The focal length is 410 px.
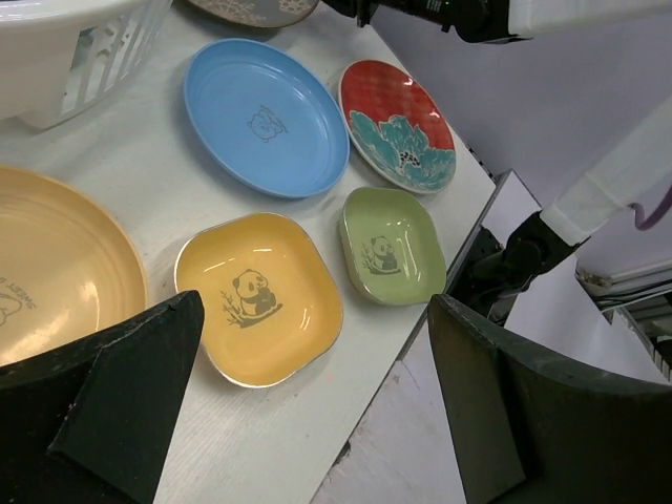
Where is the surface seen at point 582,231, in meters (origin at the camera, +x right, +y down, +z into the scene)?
(0.280, -0.027, 0.450)

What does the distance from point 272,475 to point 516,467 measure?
1.036 feet

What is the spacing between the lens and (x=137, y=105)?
39.2 cm

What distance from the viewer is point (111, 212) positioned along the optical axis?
347mm

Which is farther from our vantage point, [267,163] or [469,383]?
[267,163]

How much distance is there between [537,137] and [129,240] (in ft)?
2.21

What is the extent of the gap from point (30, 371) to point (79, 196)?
277 millimetres

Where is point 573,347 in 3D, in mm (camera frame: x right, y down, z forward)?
(418, 155, 695)

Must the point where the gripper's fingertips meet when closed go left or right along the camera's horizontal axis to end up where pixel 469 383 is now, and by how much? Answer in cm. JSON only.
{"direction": "right", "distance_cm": 4.2}

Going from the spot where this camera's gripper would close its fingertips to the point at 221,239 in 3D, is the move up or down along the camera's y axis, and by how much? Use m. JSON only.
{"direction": "up", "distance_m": 0.031}

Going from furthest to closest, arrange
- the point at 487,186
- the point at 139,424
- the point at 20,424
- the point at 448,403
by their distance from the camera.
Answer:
the point at 487,186
the point at 448,403
the point at 139,424
the point at 20,424

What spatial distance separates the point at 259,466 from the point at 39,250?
24.3cm

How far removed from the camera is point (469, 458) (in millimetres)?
105

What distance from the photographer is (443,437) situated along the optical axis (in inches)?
18.25

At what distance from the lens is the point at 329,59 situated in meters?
0.58

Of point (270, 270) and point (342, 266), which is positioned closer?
point (270, 270)

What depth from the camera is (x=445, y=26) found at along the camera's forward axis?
1.661ft

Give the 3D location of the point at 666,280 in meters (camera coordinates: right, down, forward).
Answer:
(0.591, 0.043, 0.712)

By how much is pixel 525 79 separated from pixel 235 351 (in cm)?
62.4

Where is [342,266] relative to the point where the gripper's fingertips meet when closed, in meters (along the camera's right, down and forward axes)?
(0.022, -0.005, 0.316)

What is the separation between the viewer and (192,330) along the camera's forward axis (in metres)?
0.14

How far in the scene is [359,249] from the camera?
488mm

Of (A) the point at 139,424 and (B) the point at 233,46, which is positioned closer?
(A) the point at 139,424

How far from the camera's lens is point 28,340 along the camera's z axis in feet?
0.93

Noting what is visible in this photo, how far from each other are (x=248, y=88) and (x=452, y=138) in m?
0.33

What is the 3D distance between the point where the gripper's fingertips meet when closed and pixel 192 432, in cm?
23.7

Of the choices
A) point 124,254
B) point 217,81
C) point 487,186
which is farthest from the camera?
point 487,186
